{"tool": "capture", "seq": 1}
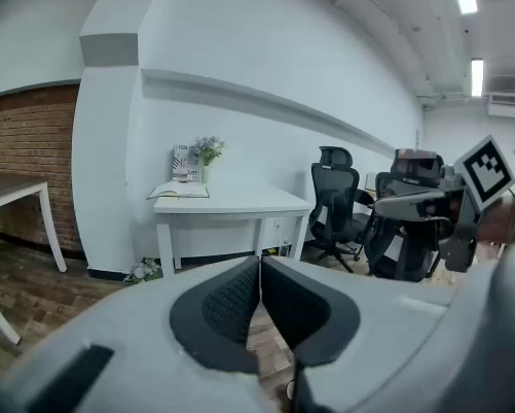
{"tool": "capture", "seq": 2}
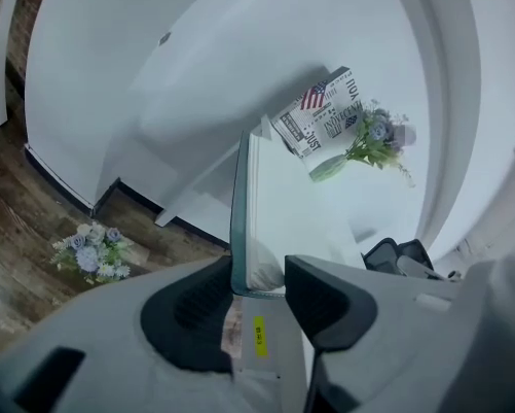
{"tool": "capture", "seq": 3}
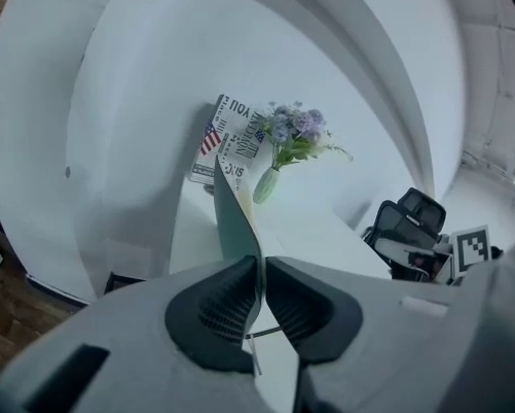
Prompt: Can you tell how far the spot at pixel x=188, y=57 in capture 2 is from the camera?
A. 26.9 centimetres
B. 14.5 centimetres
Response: A

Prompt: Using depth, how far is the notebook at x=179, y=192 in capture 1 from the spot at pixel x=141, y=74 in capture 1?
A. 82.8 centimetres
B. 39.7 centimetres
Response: A

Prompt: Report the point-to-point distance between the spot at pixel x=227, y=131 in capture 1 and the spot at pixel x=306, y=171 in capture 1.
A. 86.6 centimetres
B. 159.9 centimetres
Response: A

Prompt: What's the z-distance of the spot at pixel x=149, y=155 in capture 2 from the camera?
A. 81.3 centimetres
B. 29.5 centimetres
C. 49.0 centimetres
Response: C

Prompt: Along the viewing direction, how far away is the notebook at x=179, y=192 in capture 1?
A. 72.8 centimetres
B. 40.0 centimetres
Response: A

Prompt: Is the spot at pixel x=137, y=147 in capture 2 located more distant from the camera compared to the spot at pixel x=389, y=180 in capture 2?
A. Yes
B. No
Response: B

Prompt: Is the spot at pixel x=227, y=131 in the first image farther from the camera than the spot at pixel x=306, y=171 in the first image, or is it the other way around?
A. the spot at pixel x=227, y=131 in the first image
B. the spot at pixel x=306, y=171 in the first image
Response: B

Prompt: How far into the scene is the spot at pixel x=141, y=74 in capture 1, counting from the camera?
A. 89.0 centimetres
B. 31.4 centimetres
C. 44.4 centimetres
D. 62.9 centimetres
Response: D

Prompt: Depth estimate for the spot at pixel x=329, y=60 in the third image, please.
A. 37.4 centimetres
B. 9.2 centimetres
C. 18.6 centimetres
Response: A

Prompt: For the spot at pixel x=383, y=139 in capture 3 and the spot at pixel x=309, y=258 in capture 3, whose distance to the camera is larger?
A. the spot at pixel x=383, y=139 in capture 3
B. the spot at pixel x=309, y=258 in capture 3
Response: A

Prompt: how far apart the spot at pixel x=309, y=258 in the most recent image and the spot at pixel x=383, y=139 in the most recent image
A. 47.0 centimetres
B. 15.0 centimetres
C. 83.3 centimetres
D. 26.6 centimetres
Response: C

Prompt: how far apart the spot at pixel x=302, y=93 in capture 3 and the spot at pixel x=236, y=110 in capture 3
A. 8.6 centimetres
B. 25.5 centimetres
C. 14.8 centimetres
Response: B

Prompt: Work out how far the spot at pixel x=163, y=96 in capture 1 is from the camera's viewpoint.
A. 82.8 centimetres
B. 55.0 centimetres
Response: A

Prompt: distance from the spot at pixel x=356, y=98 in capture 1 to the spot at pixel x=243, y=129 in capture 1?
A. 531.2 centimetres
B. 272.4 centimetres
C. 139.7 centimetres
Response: C

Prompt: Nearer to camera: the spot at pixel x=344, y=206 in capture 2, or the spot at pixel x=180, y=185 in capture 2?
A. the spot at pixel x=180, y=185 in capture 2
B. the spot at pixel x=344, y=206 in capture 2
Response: A

